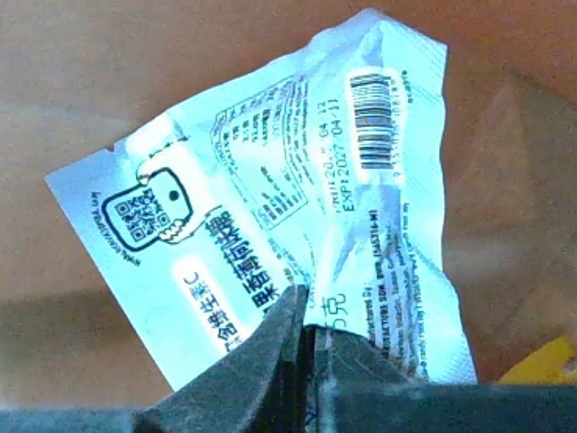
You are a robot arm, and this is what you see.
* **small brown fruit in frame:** No.
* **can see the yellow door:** No.
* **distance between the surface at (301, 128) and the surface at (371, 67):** 2 centimeters.
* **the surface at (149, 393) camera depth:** 30 centimeters.
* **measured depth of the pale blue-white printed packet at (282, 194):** 14 centimeters.
